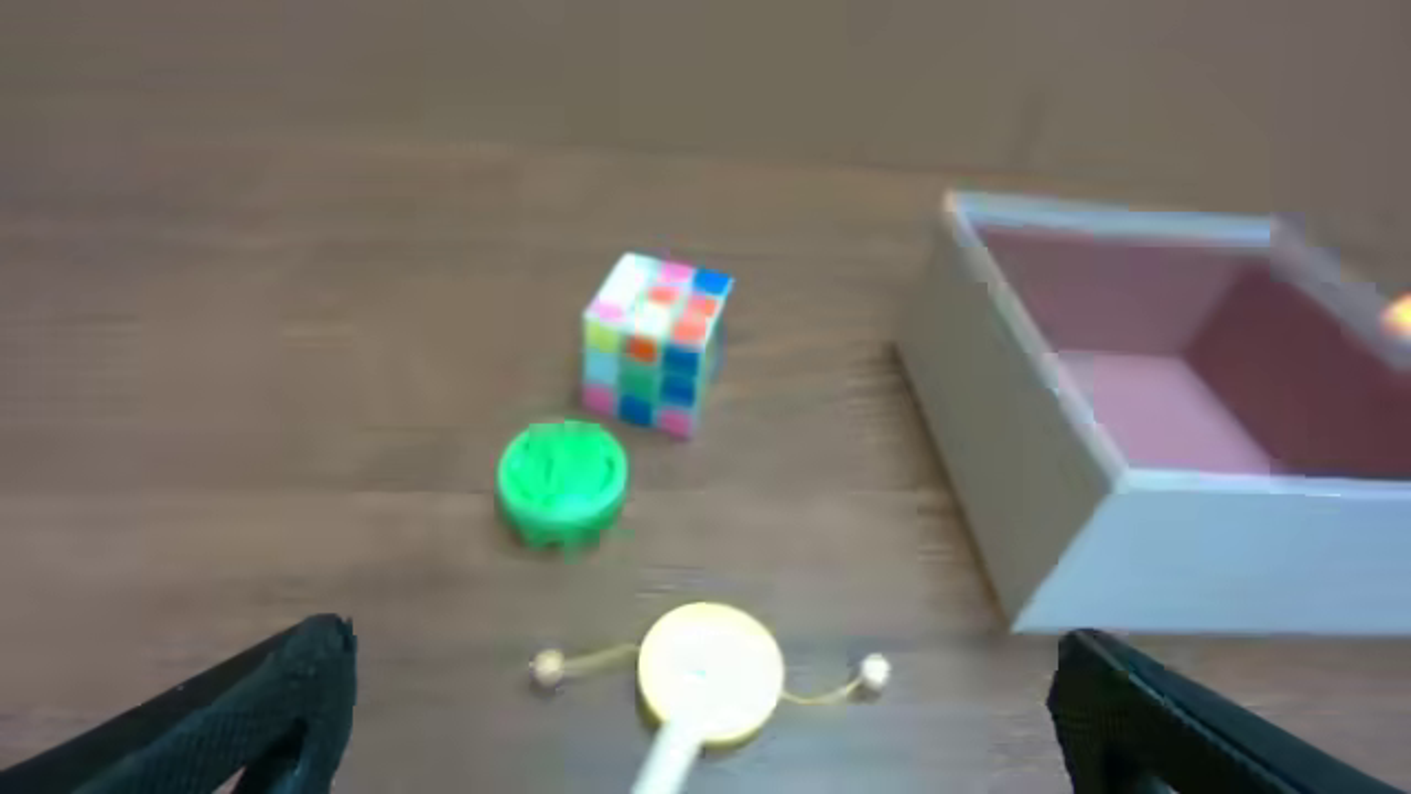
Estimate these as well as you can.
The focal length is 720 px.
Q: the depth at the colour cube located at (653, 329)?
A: 31.1 cm
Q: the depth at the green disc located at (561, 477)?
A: 28.7 cm
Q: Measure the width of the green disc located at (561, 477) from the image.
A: 4.9 cm
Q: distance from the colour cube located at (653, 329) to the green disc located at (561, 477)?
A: 7.5 cm
